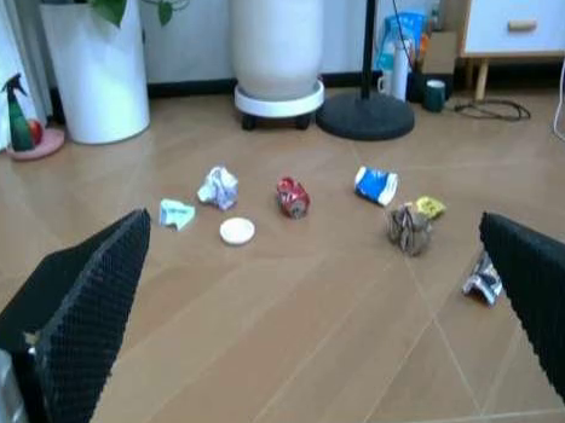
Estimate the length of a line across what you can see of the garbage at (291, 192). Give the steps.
Physical size ~ 12.6 cm
Edges: (286, 176), (299, 217)
Size in pixels = sqrt((299 - 286)**2 + (217 - 176)**2) = 43 px
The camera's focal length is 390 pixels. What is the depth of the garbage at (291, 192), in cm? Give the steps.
Distance from the camera = focal length * physical size / size in pixels = 390 * 12.6 / 43 = 114.3 cm
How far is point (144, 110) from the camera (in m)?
1.68
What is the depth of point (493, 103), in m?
1.79
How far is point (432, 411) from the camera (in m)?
0.66
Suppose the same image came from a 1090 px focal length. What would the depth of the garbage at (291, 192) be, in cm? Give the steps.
Distance from the camera = focal length * physical size / size in pixels = 1090 * 12.6 / 43 = 319.4 cm
